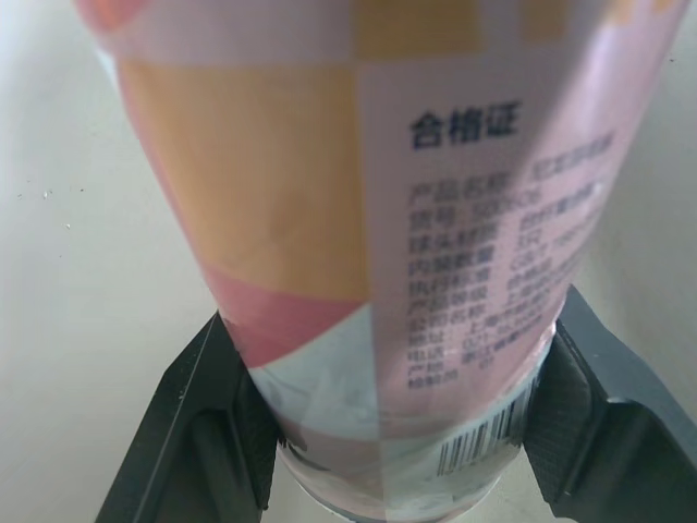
pixel column 240, row 243 depth:
5.7 cm.
viewer distance to pixel column 323, row 466:
6.6 cm.
spatial distance pixel column 240, row 243 to pixel column 291, row 392:
2.2 cm.
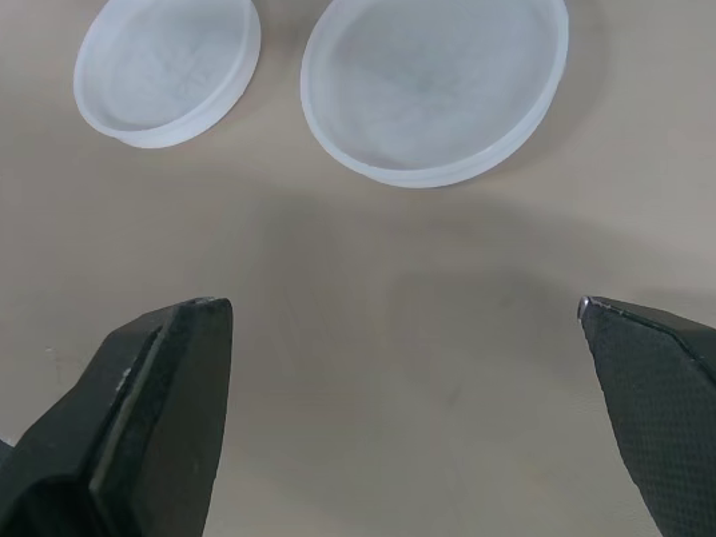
pixel column 134, row 134 depth:
15.6 cm.
viewer distance to pixel column 573, row 213:
11.6 cm.
spatial distance pixel column 434, row 99 to pixel column 242, row 38:
6.6 cm.
